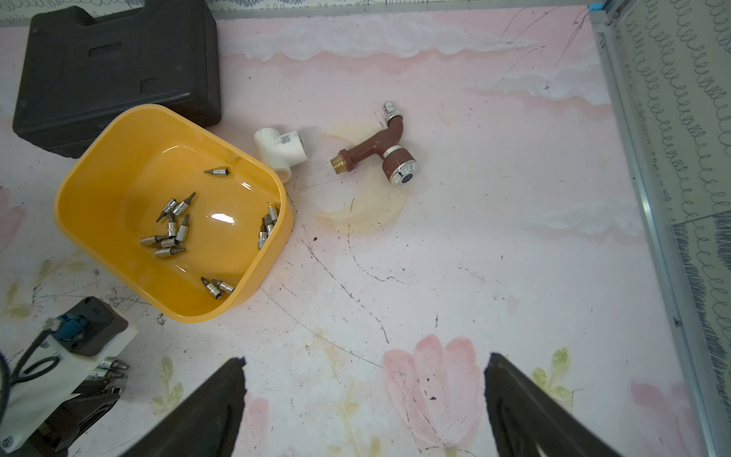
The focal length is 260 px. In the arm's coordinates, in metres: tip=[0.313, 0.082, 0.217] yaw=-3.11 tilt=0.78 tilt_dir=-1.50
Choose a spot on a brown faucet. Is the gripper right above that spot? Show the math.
Brown faucet: pixel (399, 164)
Spot straight below the gripper: (370, 332)
Gap right in the image ≈ 0.035 m
Gap up in the image ≈ 0.171 m
Image right, in the arm's axes = (cos(yaw), sin(yaw)) = (cos(-3.11), sin(-3.11)) = (-1.000, -0.032)
Image up, in the arm's axes = (-sin(yaw), cos(yaw)) = (0.032, -1.000)
Move = gap right * image right + gap up * image up = 0.035 * (-1.000, -0.032) + 0.171 * (0.032, -1.000) = (-0.030, -0.172) m
Target = tip + move = (0.313, 0.082) + (-0.030, -0.172) = (0.283, -0.090) m
Length of the move = sqrt((-0.030)^2 + (-0.172)^2) = 0.175 m
Lined up (within 0.02 m)? 0.175 >= 0.02, so no
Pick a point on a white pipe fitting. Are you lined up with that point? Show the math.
White pipe fitting: pixel (280, 149)
Spot straight below the gripper: (370, 332)
Gap right in the image ≈ -0.108 m
Gap up in the image ≈ 0.195 m
Image right, in the arm's axes = (cos(yaw), sin(yaw)) = (cos(-3.11), sin(-3.11)) = (-1.000, -0.032)
Image up, in the arm's axes = (-sin(yaw), cos(yaw)) = (0.032, -1.000)
Move = gap right * image right + gap up * image up = -0.108 * (-1.000, -0.032) + 0.195 * (0.032, -1.000) = (0.114, -0.192) m
Target = tip + move = (0.313, 0.082) + (0.114, -0.192) = (0.427, -0.110) m
Length of the move = sqrt(0.114^2 + (-0.192)^2) = 0.223 m
Lined up (within 0.02 m)? 0.223 >= 0.02, so no
